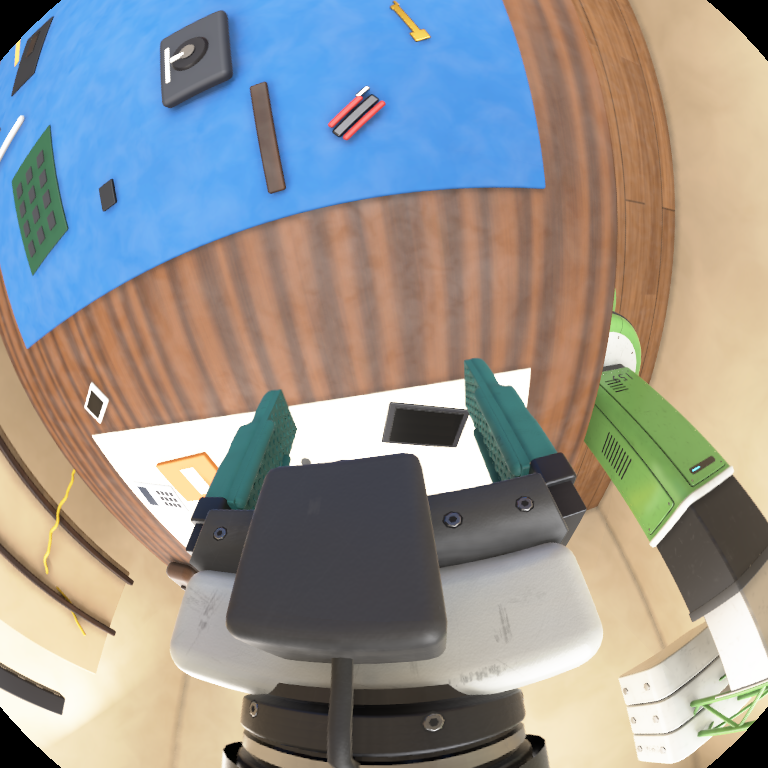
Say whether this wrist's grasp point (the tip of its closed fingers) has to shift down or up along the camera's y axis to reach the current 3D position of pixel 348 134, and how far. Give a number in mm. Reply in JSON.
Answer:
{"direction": "up", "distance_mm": 254}

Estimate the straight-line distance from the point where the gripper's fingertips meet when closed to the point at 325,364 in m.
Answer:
0.236

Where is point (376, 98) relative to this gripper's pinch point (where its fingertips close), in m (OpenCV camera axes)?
(-0.003, -0.295, 0.051)

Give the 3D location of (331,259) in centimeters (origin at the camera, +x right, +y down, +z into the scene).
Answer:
(-5.8, -13.9, 31.4)

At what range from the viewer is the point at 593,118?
0.209 m

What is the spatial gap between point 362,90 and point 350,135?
0.183ft

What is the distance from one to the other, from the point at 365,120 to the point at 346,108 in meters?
0.025

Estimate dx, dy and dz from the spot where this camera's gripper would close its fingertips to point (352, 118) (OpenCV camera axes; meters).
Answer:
(-0.027, -0.274, 0.063)

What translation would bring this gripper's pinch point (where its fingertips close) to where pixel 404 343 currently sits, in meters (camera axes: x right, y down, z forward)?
(0.030, -0.057, 0.213)

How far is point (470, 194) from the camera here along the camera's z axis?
0.279 m

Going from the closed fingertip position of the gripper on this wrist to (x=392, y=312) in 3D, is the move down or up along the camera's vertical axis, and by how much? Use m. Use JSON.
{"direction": "up", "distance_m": 0.091}

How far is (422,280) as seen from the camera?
0.331 m

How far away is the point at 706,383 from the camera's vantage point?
85.7cm

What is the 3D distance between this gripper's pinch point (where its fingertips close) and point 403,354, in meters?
0.227

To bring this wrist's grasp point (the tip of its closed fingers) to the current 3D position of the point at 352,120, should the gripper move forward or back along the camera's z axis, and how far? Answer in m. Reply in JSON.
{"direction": "forward", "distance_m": 0.064}

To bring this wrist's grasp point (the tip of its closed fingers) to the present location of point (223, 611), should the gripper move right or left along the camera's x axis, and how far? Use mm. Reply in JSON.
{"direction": "left", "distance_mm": 31}

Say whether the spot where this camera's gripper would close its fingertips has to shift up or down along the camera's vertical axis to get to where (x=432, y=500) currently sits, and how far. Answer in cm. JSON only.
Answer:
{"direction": "down", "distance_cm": 2.2}

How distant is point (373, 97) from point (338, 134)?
5.6 centimetres

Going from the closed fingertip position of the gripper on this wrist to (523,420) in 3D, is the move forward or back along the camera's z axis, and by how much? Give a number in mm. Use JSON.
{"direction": "back", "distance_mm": 57}

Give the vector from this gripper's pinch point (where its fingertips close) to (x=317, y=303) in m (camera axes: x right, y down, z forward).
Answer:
(-0.073, -0.101, 0.182)
